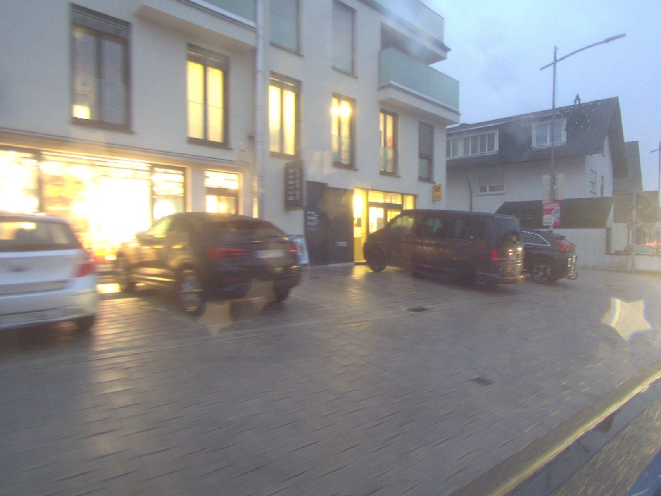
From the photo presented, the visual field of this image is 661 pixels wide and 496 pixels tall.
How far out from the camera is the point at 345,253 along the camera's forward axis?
14.4m

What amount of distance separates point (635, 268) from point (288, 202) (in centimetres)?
1814

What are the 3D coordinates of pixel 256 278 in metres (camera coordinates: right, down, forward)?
(-1.10, 0.43, 6.17)

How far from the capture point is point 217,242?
6.06m

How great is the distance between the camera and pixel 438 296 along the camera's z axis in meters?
8.92

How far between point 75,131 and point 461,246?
9.23 metres

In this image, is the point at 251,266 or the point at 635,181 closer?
the point at 251,266

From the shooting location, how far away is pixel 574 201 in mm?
23655

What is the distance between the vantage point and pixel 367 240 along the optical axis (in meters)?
12.9

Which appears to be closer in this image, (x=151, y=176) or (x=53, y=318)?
(x=53, y=318)

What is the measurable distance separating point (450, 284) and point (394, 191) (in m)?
6.55

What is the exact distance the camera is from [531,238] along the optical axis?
510 inches

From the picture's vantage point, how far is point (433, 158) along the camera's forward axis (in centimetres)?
1818

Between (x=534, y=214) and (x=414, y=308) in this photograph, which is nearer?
(x=414, y=308)

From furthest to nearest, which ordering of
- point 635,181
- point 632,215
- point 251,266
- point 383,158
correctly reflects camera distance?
point 635,181 > point 632,215 > point 383,158 > point 251,266

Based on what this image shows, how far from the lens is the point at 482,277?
10.0 meters

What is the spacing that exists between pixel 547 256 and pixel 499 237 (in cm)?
387

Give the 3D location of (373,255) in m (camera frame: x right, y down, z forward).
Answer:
(1.33, 0.23, 12.68)

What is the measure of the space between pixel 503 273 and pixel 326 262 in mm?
5827

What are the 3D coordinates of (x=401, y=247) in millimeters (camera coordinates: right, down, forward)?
(2061, -5, 11794)

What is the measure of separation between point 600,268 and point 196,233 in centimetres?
2046

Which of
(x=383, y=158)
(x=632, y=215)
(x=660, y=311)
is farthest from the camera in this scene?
(x=632, y=215)

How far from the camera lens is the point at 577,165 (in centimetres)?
2411
